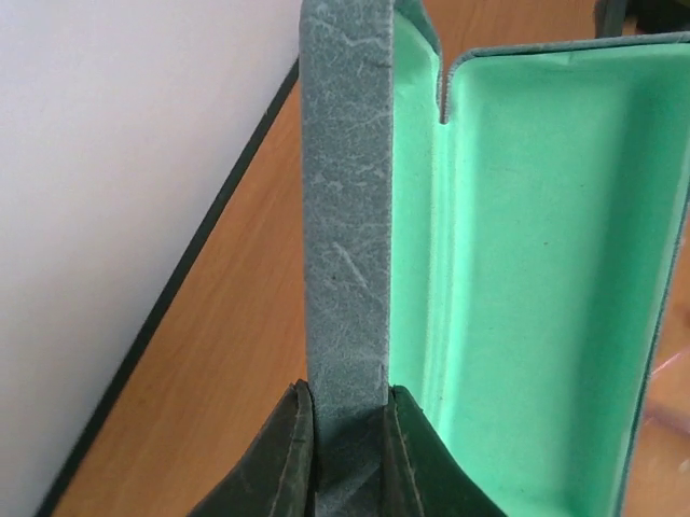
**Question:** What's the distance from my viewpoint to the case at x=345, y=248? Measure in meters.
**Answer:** That's 0.070 m.

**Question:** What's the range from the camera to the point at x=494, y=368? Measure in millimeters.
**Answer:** The depth is 147 mm.

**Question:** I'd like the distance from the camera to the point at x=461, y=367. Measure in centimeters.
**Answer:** It's about 14.9 cm away.

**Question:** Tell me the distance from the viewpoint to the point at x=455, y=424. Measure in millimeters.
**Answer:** The depth is 152 mm.

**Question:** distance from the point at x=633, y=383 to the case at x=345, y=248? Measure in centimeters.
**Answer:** 12.0 cm

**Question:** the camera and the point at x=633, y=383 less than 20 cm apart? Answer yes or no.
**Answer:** yes

